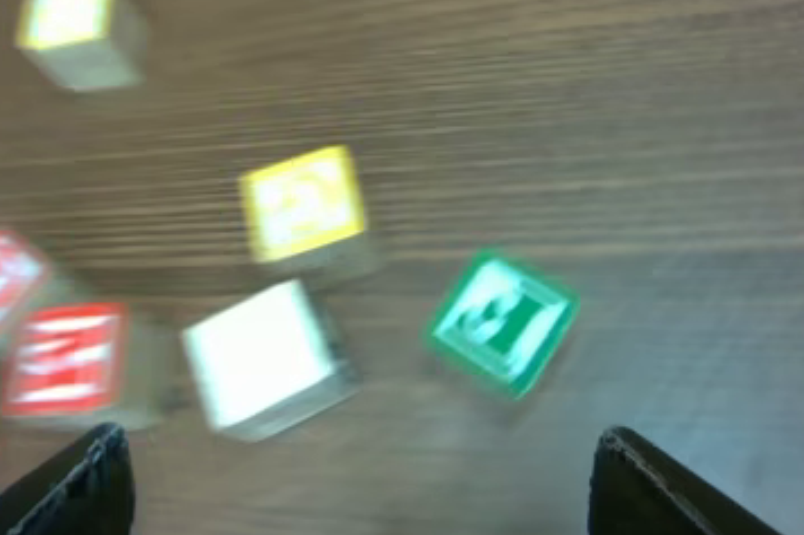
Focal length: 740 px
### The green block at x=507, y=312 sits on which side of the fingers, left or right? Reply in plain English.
Aligning the TCP with the green block at x=507, y=312 requires a shift to the right.

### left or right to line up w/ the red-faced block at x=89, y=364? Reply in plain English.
Compared with the jaws, the red-faced block at x=89, y=364 is off to the left.

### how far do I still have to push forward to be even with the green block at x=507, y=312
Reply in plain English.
The approach-axis offset between the TCP and the green block at x=507, y=312 is 8.5 cm.

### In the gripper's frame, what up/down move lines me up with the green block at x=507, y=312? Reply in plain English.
The up/down move of the end effector in its own frame that lines it up with the green block at x=507, y=312 is 3.1 cm down.

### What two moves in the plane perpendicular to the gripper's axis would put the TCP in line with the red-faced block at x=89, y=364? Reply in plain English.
The sideways and vertical offset from the gripper's axis to the red-faced block at x=89, y=364 is 7.6 cm left and 5.6 cm down.

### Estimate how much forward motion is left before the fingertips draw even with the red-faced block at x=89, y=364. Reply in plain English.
Counting only the direction the gripper points, the red-faced block at x=89, y=364 is ahead of the jaw tips by 9.6 cm.

